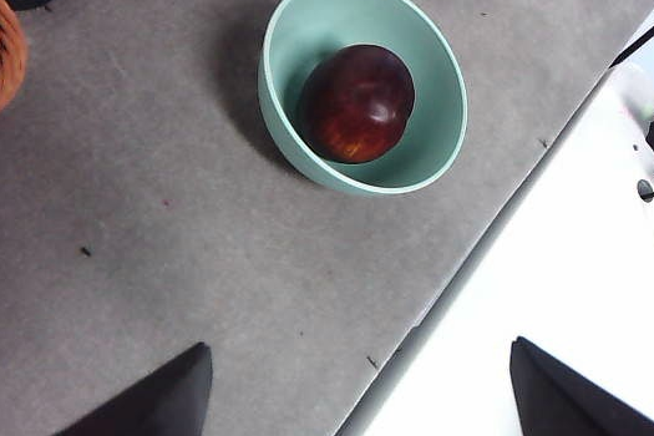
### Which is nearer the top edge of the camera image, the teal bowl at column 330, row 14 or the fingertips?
the teal bowl at column 330, row 14

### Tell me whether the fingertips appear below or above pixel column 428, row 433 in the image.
above

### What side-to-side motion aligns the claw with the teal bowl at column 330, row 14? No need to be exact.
2 cm to the left

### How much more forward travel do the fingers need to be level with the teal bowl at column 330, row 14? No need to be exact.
around 24 cm

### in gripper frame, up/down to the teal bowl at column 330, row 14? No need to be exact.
7 cm up

